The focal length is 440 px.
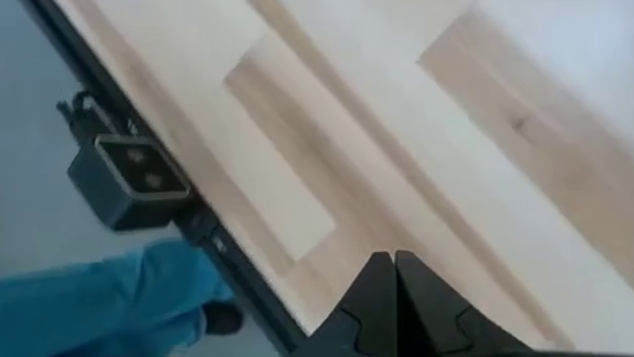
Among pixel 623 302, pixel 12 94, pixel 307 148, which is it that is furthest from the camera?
pixel 12 94

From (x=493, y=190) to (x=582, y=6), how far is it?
91 millimetres

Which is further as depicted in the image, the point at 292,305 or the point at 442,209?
the point at 292,305

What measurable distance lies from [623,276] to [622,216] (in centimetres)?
2.7

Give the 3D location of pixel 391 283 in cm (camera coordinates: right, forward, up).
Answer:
(1.5, 8.6, -2.1)

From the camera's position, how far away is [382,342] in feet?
0.210

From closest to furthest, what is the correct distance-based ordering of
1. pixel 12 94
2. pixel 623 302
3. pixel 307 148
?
pixel 623 302 < pixel 307 148 < pixel 12 94

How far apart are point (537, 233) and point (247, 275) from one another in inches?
5.91

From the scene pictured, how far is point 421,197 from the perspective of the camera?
0.212 metres

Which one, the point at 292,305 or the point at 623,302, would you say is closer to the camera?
the point at 623,302

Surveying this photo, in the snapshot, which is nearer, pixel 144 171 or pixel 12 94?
pixel 144 171

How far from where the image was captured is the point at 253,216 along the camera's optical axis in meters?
0.241

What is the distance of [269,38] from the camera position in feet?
0.793

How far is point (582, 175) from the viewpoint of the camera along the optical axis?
0.189 metres

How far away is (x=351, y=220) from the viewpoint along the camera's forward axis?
8.80 inches

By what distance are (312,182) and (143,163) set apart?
0.090 metres

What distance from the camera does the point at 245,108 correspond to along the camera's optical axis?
0.245m

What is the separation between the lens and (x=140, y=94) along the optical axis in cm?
26.8

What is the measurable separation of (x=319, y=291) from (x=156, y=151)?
0.389 ft

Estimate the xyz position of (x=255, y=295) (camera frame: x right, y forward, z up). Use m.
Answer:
(-0.034, 0.241, -0.064)

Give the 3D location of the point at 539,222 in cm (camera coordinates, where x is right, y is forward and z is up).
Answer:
(10.2, 19.4, -2.0)

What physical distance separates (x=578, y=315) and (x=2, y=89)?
1.627m

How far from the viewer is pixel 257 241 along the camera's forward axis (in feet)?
0.788
